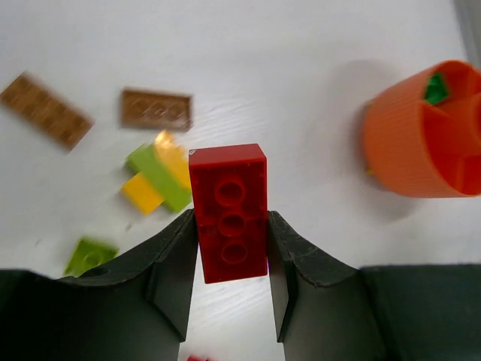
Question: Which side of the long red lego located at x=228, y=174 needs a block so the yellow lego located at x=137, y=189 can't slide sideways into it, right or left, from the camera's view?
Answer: left

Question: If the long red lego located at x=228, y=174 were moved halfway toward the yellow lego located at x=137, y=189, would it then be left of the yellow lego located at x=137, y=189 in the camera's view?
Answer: no

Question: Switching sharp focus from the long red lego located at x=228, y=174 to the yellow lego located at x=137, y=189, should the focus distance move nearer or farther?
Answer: farther

